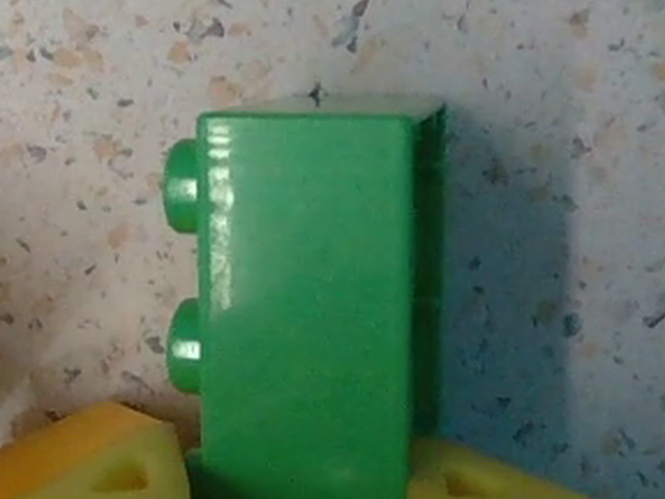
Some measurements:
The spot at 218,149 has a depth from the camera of 0.08 metres.
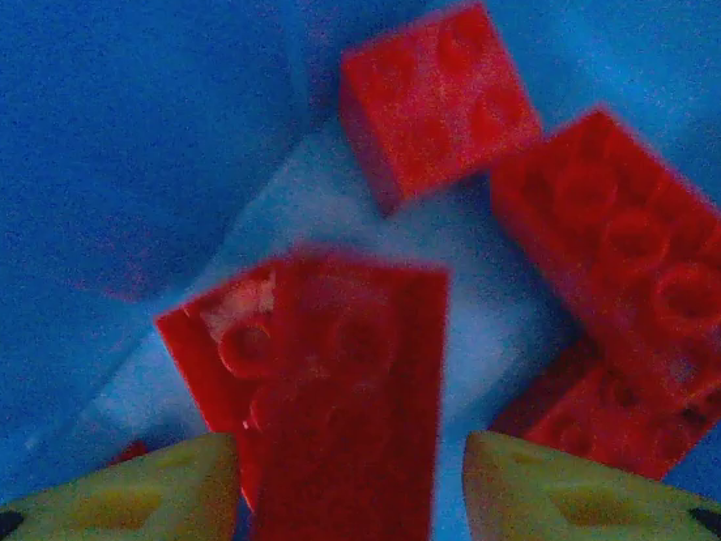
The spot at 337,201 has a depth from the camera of 0.14 metres.
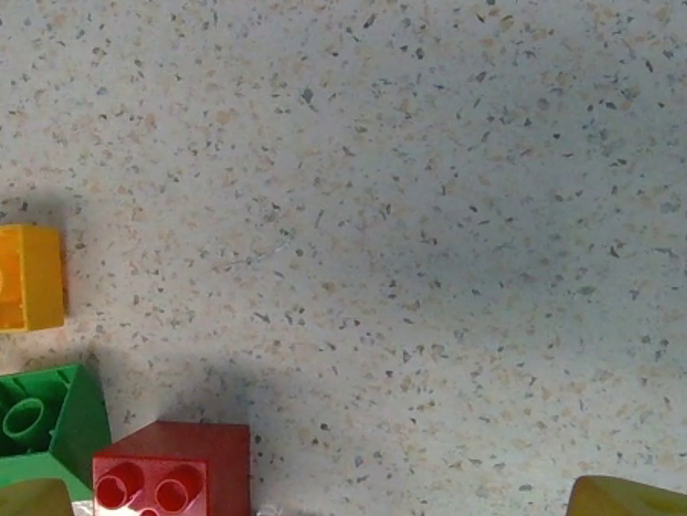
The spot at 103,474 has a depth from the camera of 0.14 metres.
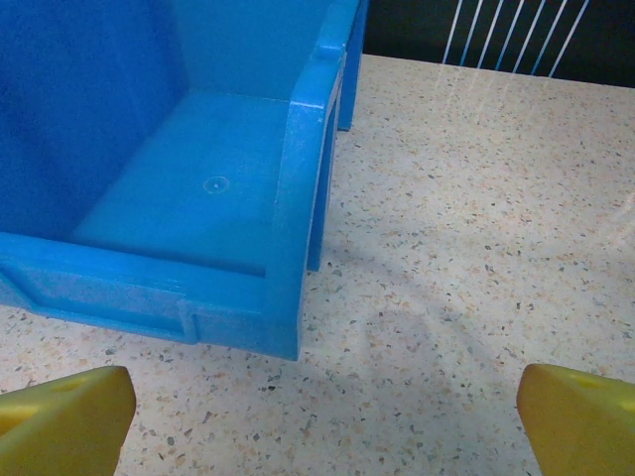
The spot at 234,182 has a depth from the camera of 0.25 metres.
